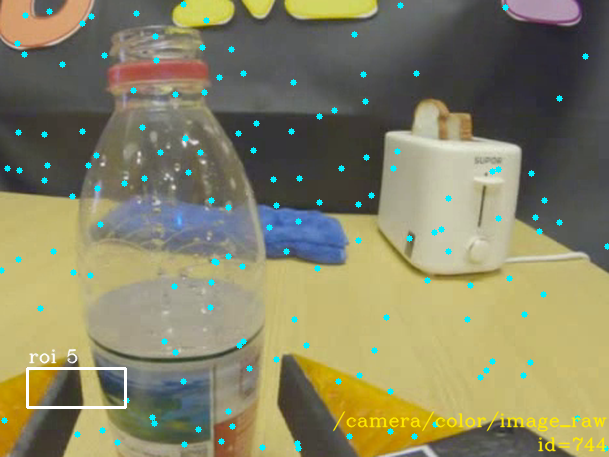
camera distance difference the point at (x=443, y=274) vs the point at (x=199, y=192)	13.5 inches.
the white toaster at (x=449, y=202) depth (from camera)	16.6 inches.
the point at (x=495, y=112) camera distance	22.8 inches.
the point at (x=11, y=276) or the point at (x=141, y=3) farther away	The point at (x=141, y=3).
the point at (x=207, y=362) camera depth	4.5 inches.
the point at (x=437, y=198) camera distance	16.8 inches.
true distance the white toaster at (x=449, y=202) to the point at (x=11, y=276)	18.3 inches.
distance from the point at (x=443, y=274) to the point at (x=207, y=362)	15.2 inches.
